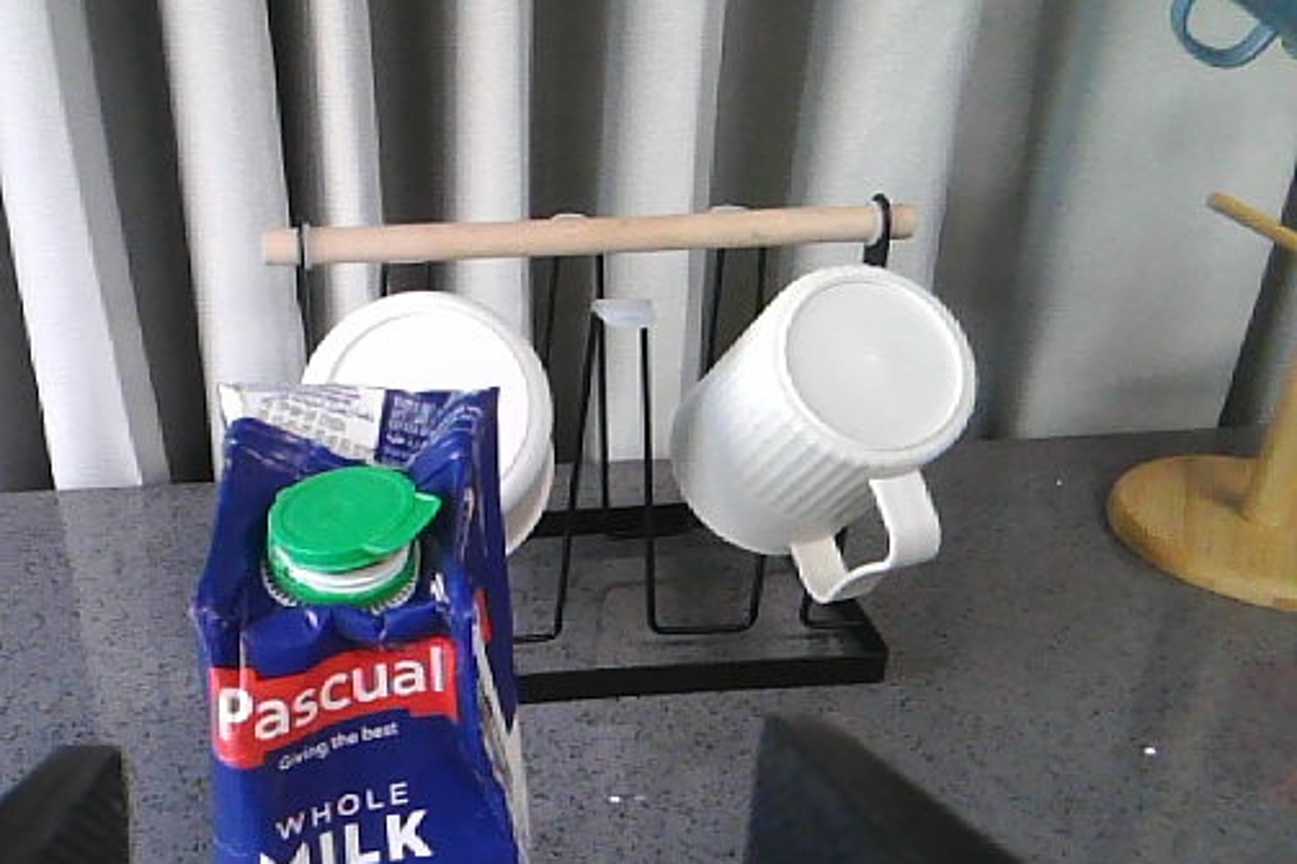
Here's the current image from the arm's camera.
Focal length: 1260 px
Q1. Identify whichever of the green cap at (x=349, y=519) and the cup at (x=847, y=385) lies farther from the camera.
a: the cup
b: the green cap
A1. a: the cup

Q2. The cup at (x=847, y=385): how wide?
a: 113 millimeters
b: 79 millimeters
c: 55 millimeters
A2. a: 113 millimeters

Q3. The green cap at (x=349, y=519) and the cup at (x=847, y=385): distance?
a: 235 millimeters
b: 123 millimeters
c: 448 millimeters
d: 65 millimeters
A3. a: 235 millimeters

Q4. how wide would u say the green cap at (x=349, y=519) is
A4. 30 millimeters.

